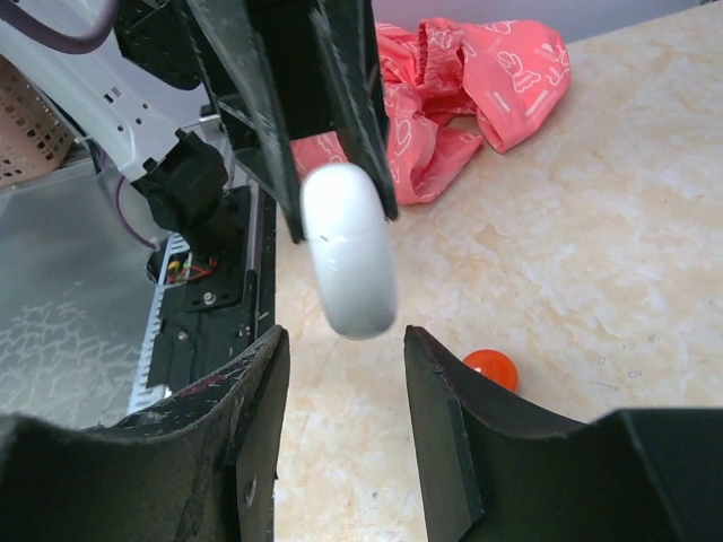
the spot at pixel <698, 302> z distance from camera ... 37.8 centimeters
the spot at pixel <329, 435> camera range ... 38.7 centimeters
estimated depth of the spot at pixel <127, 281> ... 56.4 centimeters
